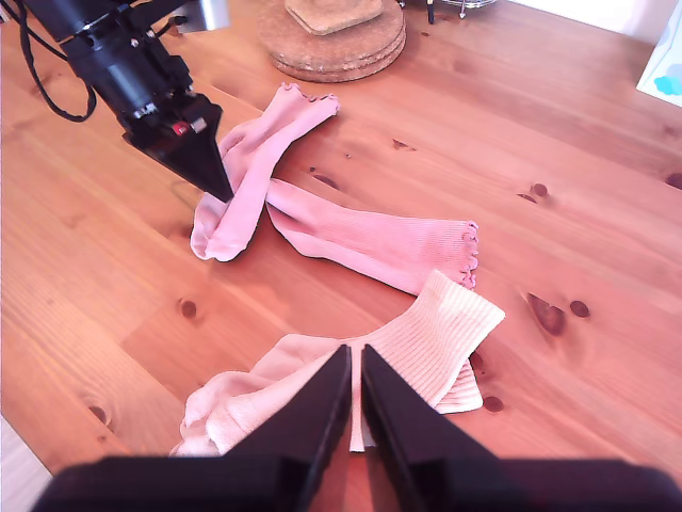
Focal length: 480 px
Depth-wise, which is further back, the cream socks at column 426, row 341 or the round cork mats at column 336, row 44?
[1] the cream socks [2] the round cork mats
2
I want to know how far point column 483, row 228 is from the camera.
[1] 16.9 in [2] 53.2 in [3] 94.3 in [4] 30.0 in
1
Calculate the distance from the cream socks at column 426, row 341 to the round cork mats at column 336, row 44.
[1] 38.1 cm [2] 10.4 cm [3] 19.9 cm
1
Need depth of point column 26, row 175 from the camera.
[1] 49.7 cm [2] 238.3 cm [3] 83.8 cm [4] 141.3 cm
1
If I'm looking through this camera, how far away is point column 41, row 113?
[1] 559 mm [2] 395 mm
1
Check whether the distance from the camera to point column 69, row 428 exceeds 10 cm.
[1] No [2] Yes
2
